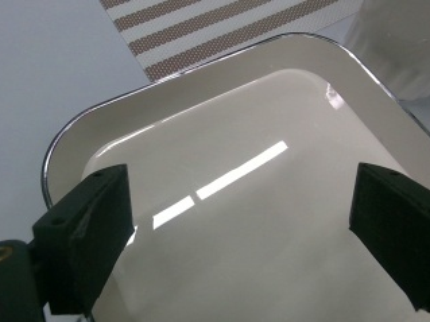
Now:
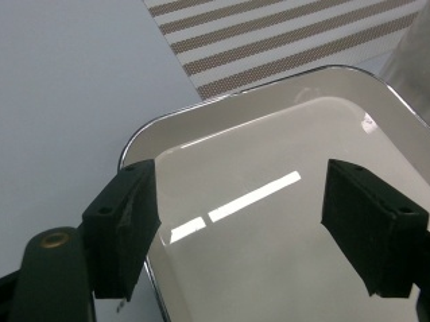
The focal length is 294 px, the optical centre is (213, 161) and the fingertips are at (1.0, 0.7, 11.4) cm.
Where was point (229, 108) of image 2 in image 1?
[177, 89]
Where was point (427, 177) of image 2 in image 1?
[394, 151]
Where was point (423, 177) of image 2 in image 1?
[391, 151]
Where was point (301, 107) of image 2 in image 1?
[259, 81]
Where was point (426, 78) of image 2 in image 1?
[391, 43]
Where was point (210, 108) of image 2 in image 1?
[154, 91]
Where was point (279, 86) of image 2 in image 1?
[234, 61]
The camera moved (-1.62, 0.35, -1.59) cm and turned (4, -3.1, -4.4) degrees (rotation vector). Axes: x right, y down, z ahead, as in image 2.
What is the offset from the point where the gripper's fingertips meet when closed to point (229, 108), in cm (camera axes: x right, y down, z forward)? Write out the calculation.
Match in image 1: (177, 89)
Lens distortion: small
With the camera's turn undone = (177, 89) rotated by (-4, 3.1, 4.4) degrees = (198, 109)
Shift in x = 198 - 229 = -31 px
Pixels from centre = 198 - 213 = -15 px
Depth = (focal length * move right - pixels from centre * move ahead) / shift = (294 * (-1.62) - (-15) * (-1.59)) / (-31) = (-476.28 - 23.85) / (-31) = -500.13 / (-31) = 16.1 cm
Right of the camera = (x - centre x) * depth / focal length = (229 - 213) * 16.1 / 294 = 0.9 cm
Down from the camera = (y - centre y) * depth / focal length = (108 - 161) * 16.1 / 294 = -2.9 cm
Offset = (right, down, depth) - fingertips = (0.9, -2.9, 16.1) - (1.0, 0.7, 11.4) = (-0.1, -3.6, 4.7) cm
Would closing now pinch that exact spot? no
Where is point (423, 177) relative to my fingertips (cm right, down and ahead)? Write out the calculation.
Match in image 1: (391, 151)
Lens distortion: small
With the camera's turn undone = (391, 151) rotated by (-4, 3.1, 4.4) degrees = (413, 186)
Shift in x = 413 - 423 = -10 px
Pixels from centre = 413 - 213 = 200 px
Depth = (focal length * move right - pixels from centre * move ahead) / shift = (294 * (-1.62) - 200 * (-1.59)) / (-10) = (-476.28 - (-318)) / (-10) = -158.28 / (-10) = 15.8 cm
Right of the camera: about 11.5 cm
Down from the camera: about 0.8 cm
Offset = (right, down, depth) - fingertips = (11.5, 0.8, 15.8) - (1.0, 0.7, 11.4) = (10.5, 0.1, 4.4) cm
Would closing now pinch that exact spot? no
